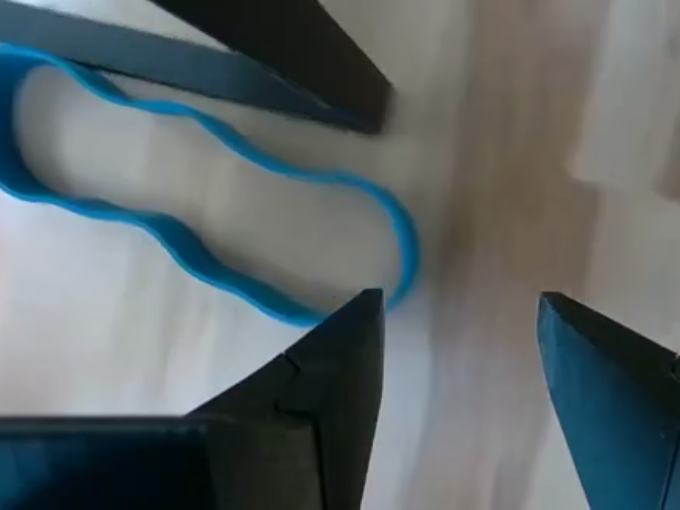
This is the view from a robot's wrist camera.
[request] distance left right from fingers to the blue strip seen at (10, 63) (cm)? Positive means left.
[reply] +14.3
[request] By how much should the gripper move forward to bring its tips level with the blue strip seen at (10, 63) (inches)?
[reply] 3.0
